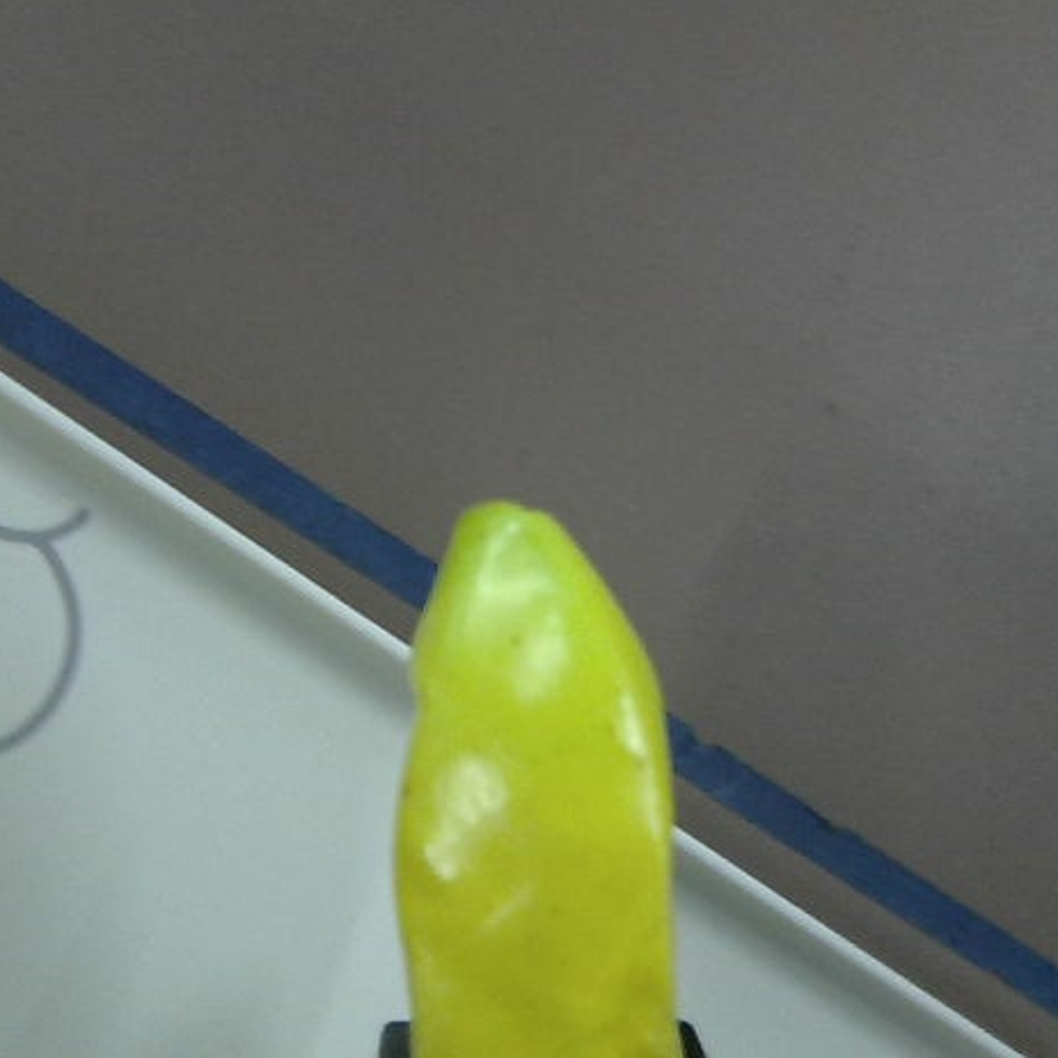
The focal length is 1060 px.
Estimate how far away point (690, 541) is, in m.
0.221
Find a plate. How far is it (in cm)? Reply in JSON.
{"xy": [74, 875], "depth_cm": 18.8}
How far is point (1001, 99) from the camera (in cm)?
24.8
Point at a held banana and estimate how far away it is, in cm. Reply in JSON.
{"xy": [532, 807], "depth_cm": 13.3}
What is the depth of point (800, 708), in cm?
22.4
